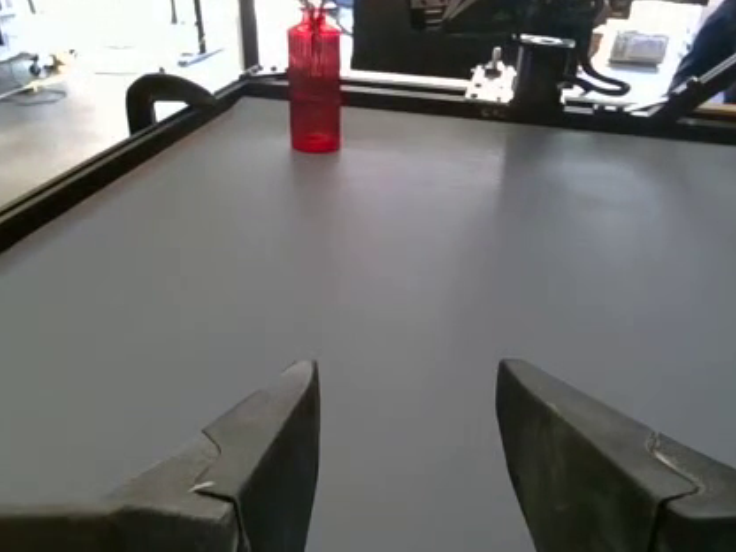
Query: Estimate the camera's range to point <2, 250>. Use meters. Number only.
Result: 0.396
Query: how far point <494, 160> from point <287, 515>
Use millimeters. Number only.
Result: 534
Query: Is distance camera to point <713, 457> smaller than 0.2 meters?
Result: no
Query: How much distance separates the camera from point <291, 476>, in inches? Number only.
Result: 3.1
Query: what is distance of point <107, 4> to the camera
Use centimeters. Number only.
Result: 443.3
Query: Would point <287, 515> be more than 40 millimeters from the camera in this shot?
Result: yes
